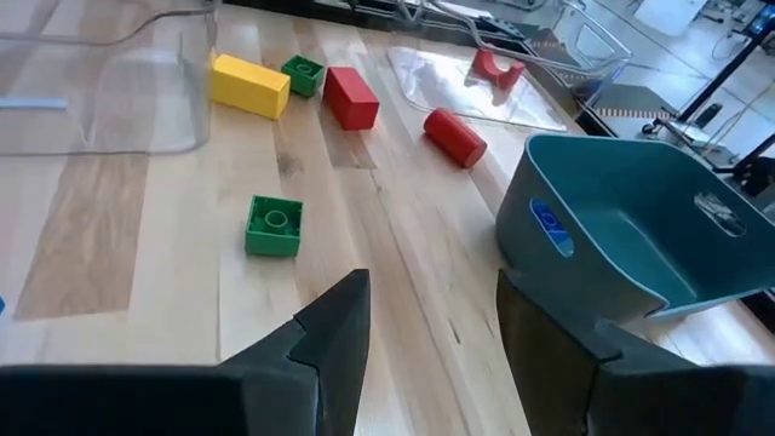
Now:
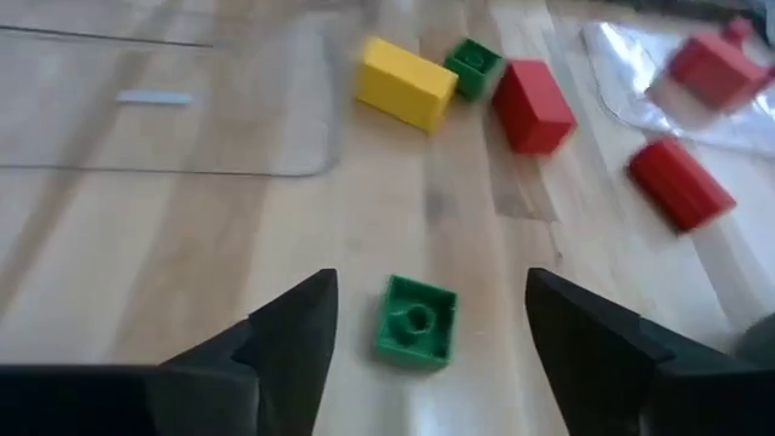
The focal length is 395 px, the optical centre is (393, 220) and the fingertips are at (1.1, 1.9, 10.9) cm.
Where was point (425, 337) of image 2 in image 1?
[282, 228]
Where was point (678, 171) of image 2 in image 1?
[450, 127]
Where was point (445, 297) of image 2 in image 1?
[294, 205]
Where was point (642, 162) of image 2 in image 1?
[428, 126]
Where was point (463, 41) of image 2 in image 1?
[293, 57]
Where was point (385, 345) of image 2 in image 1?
[254, 234]
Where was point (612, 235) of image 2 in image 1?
[415, 174]
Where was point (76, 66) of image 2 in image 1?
out of view
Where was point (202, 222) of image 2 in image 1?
[96, 187]
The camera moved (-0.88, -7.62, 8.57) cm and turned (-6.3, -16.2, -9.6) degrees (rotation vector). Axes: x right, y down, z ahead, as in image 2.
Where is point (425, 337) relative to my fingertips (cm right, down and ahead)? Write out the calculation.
Same point in image 1: (282, 228)
Lens distortion: small
With the camera's turn undone = (282, 228) rotated by (6.3, 16.2, 9.6) degrees = (400, 176)
Disparity in y = 176 − 337 = -161 px
Pixels from centre = 176 − 220 = -44 px
Depth = (focal length × move down − pixels from centre × move ahead) / disparity = (395 × (-7.62) − (-44) × 8.57) / (-161) = (-3009.9 − (-377.08)) / (-161) = -2632.82 / (-161) = 16.4 cm
Right of the camera = (x − centre x) × depth / focal length = (425 − 393) × 16.4 / 395 = 1.3 cm
Down from the camera = (y − centre y) × depth / focal length = (337 − 220) × 16.4 / 395 = 4.9 cm
Offset = (right, down, depth) − fingertips = (1.3, 4.9, 16.4) − (1.1, 1.9, 10.9) = (0.2, 3.0, 5.5) cm
Between the fingers? no
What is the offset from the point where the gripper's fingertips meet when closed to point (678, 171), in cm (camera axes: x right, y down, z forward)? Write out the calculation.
Same point in image 1: (450, 127)
Lens distortion: small
With the camera's turn undone = (450, 127) rotated by (6.3, 16.2, 9.6) degrees = (597, 91)
Disparity in x = 597 − 678 = -81 px
Pixels from centre = 597 − 393 = 204 px
Depth = (focal length × move right − pixels from centre × move ahead) / disparity = (395 × (-0.88) − 204 × 8.57) / (-81) = (-347.6 − 1748.28) / (-81) = -2095.88 / (-81) = 25.9 cm
Right of the camera ≈ 19.0 cm
Down from the camera ≈ -3.3 cm
Offset = (right, down, depth) − fingertips = (19.0, -3.3, 25.9) − (1.1, 1.9, 10.9) = (17.9, -5.2, 15.0) cm
Between the fingers? no
